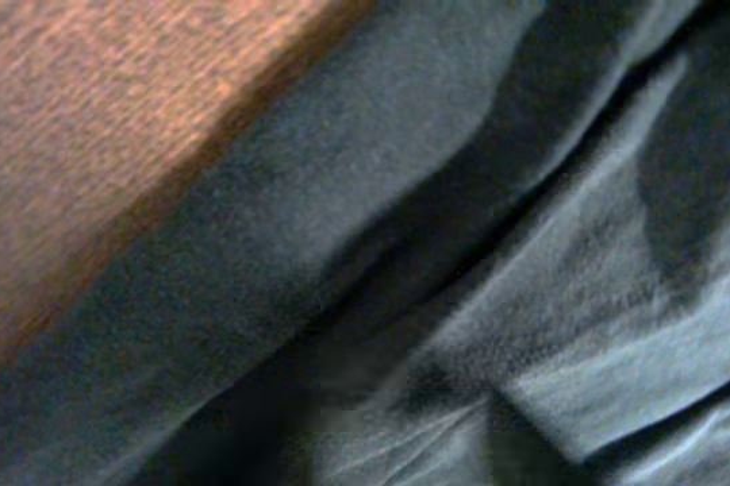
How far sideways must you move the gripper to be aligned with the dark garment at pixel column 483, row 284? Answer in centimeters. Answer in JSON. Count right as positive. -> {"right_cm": 1.9}
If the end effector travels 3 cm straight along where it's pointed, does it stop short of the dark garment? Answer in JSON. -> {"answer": false}
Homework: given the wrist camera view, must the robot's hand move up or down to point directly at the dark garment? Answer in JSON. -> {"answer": "up"}
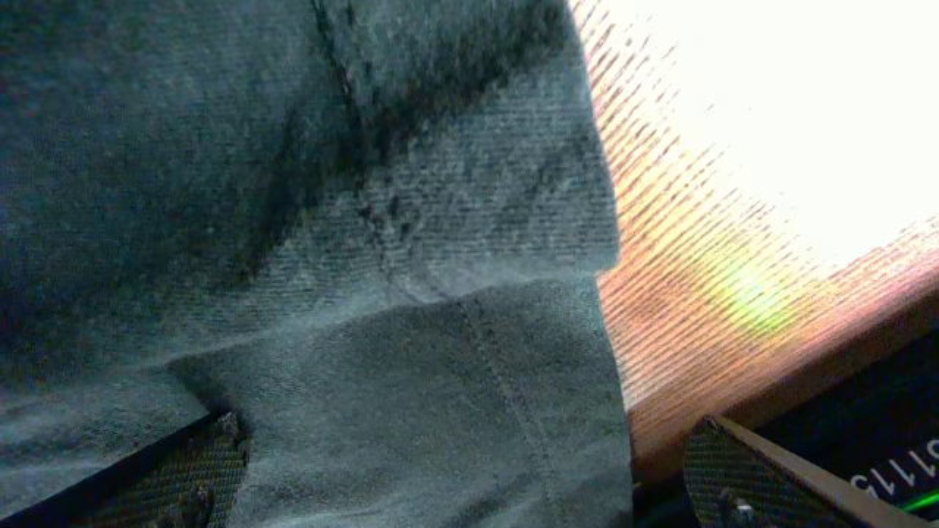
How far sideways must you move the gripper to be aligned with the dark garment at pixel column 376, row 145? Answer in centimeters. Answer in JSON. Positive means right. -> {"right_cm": -1.0}
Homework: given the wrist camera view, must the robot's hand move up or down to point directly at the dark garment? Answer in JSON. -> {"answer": "up"}
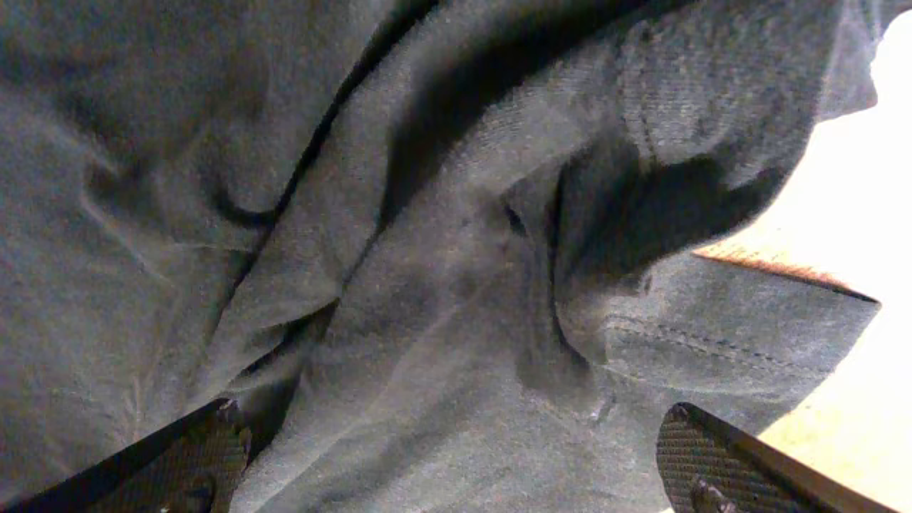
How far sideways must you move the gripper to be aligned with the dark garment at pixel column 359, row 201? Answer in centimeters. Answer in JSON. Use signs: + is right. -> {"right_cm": -2.2}
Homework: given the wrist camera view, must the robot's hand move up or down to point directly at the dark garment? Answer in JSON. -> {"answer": "up"}
